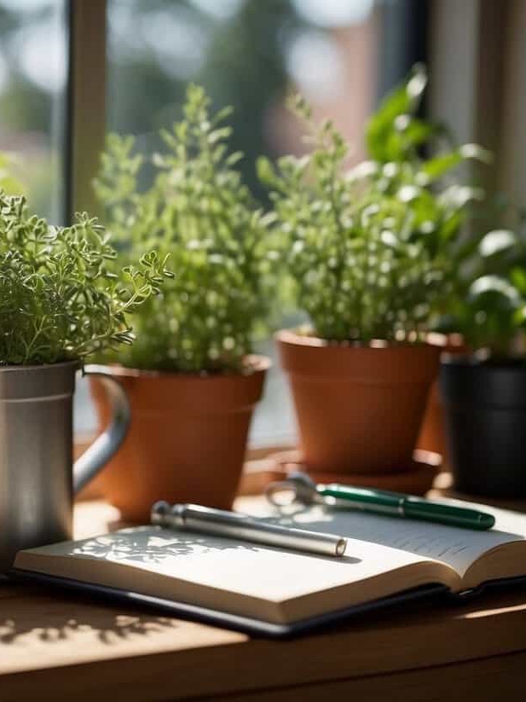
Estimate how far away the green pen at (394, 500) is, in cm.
103.5
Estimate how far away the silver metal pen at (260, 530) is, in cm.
94.6
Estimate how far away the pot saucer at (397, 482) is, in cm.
123.6
